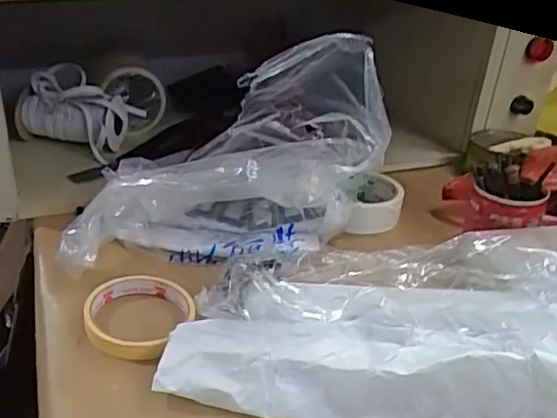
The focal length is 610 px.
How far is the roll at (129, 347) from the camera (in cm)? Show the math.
Opposite edges: (83, 316), (196, 316)
Physical size ~ 8.8 cm
Size in pixels = 196 - 83 = 113 px
Depth = focal length * physical size / size in pixels = 610 * 8.8 / 113 = 47.5 cm
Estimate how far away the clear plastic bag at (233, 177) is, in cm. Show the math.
Opposite edges: (60, 263), (372, 41)
Physical size ~ 31.1 cm
Size in pixels = sqrt((372 - 60)**2 + (263 - 41)**2) = 383 px
Depth = focal length * physical size / size in pixels = 610 * 31.1 / 383 = 49.5 cm
